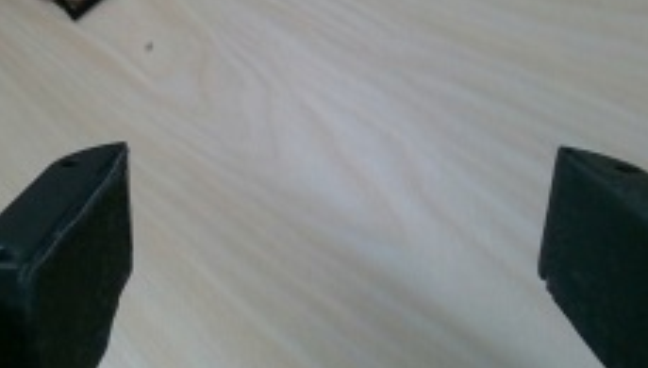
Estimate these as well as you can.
Could you estimate how far the spot at pixel (117, 329) is from the camera? Report lengths in centimetres. Format: JSON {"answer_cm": 20.5}
Is the spot at pixel (114, 66) farther from the camera than the spot at pixel (191, 312)? Format: JSON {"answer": true}
Give the 3D distance separating the spot at pixel (66, 134) and the spot at pixel (335, 210). Report lengths in centimetres. Format: JSON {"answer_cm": 12.3}
Please compute the straight-line distance between the spot at pixel (575, 120) and the spot at pixel (191, 312). Report lengths in centimetres. Format: JSON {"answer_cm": 14.2}
Tell me by how much the spot at pixel (66, 134) is farther from the camera than the spot at pixel (575, 120). Report lengths in centimetres. Format: JSON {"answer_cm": 4.2}
Which one's further back, the spot at pixel (89, 335) or the spot at pixel (335, 210)? Format: JSON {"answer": "spot at pixel (335, 210)"}
